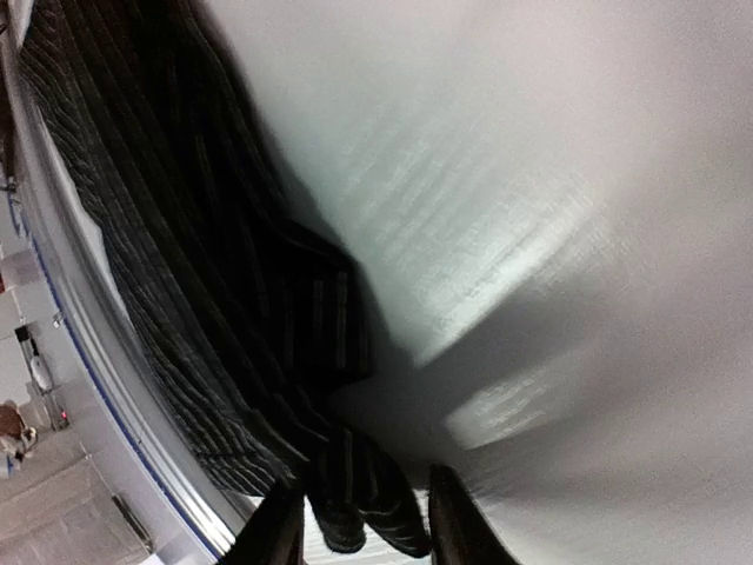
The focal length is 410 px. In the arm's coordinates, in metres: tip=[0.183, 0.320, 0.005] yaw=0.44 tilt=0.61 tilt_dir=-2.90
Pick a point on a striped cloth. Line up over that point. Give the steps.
Striped cloth: pixel (244, 303)
Going straight down, the gripper lands at: (365, 489)
Offset right in the picture ≈ -0.028 m
Offset up in the picture ≈ 0.047 m
Picture right, in the arm's axes = (cos(yaw), sin(yaw)) = (cos(0.44), sin(0.44)) = (0.905, 0.426)
Picture up, in the arm's axes = (-sin(yaw), cos(yaw)) = (-0.426, 0.905)
Move = offset right × picture right + offset up × picture up = -0.028 × (0.905, 0.426) + 0.047 × (-0.426, 0.905) = (-0.045, 0.031) m
Target = tip + move = (0.183, 0.320) + (-0.045, 0.031) = (0.138, 0.351) m
Distance to move = √((-0.045)² + 0.031²) = 0.055 m
Lined up before moving (within 0.02 m)? 0.055 ≥ 0.02, so no
